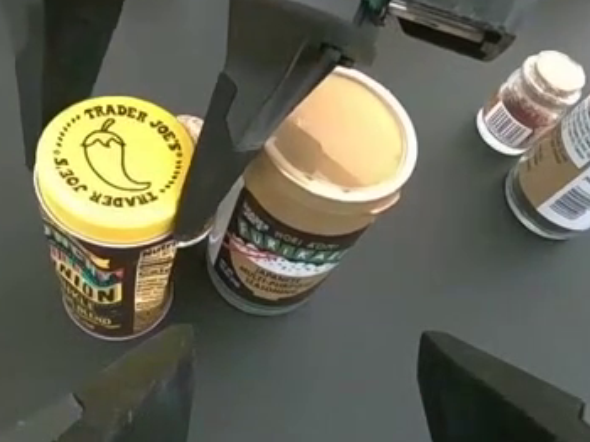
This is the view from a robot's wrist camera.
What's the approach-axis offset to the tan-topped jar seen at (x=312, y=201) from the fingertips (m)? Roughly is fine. 0.07 m.
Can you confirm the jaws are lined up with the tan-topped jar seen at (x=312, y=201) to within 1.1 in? Yep.
